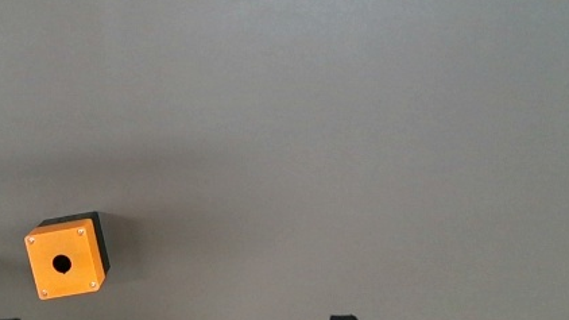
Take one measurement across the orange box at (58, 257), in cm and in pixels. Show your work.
True size: about 8.7 cm
Edges: (30, 263), (106, 248)
Apparent size = sqrt((106 - 30)^2 + (263 - 248)^2) = 77 px
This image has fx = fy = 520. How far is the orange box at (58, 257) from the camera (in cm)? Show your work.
Distance from the camera = focal length * true size / apparent size = 520 * 8.7 / 77 = 58.8 cm
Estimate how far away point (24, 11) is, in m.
0.611
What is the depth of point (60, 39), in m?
0.615
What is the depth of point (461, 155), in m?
0.623
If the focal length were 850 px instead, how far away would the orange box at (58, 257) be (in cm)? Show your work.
Distance from the camera = focal length * true size / apparent size = 850 * 8.7 / 77 = 96.0 cm
